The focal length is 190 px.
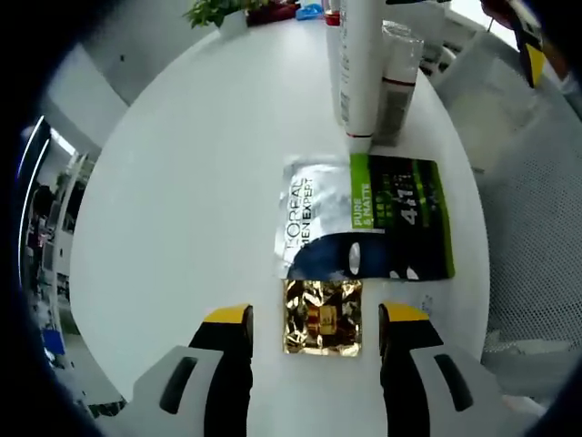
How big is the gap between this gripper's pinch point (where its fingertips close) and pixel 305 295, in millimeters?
23

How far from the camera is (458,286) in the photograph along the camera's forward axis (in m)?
0.127

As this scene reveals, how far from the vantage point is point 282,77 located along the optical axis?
24.8 cm

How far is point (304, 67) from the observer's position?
0.829 ft

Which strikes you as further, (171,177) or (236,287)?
(171,177)

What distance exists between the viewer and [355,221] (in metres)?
0.156

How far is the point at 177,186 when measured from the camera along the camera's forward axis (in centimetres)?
20.7

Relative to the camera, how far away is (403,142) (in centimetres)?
17.7

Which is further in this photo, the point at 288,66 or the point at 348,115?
the point at 288,66

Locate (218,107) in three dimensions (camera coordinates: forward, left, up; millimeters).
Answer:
(249, 149, 192)

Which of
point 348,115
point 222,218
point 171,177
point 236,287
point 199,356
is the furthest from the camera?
point 171,177

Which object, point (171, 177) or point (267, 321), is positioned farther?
point (171, 177)

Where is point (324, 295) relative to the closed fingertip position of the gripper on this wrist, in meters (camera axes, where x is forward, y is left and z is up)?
(0.020, -0.014, -0.005)

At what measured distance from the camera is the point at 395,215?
152 mm

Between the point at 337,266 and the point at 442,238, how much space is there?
0.098 meters

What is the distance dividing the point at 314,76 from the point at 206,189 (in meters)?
0.235

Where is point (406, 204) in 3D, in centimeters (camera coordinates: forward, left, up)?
(15.4, -8.5, 1.8)

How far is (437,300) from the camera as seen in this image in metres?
0.127

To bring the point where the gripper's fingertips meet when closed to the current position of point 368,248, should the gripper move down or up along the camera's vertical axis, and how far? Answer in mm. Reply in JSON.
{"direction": "up", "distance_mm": 31}

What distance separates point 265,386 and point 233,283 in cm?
10.2

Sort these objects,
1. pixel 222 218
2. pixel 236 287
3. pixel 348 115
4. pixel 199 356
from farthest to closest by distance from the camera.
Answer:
pixel 222 218, pixel 236 287, pixel 348 115, pixel 199 356

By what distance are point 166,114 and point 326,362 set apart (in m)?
0.528

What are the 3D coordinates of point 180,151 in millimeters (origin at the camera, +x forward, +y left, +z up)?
(230, 196, 111)

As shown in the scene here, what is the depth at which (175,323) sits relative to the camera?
15.2 cm

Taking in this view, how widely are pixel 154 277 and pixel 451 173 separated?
36.1 cm

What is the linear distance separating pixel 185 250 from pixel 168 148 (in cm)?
19.7

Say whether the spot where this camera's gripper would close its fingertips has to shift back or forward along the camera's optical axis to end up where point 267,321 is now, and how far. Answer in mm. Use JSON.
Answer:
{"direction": "forward", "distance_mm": 19}
